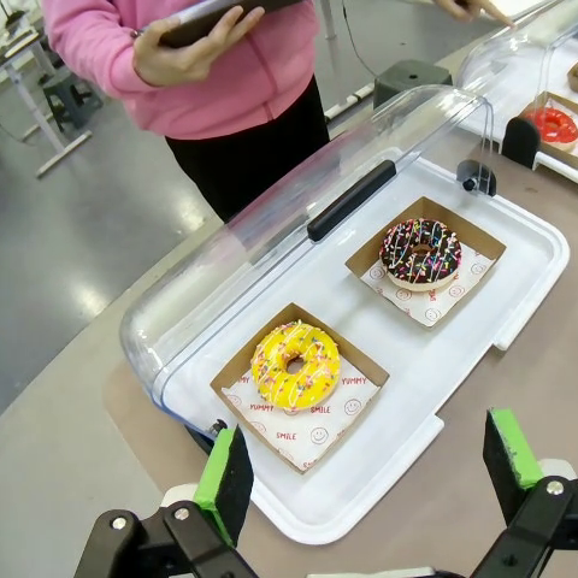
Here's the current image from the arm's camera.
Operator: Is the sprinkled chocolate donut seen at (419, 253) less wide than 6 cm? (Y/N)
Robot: N
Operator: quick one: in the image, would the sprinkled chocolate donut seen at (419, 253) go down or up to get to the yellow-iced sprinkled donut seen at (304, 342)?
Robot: down
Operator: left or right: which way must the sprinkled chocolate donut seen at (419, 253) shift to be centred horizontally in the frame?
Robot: left
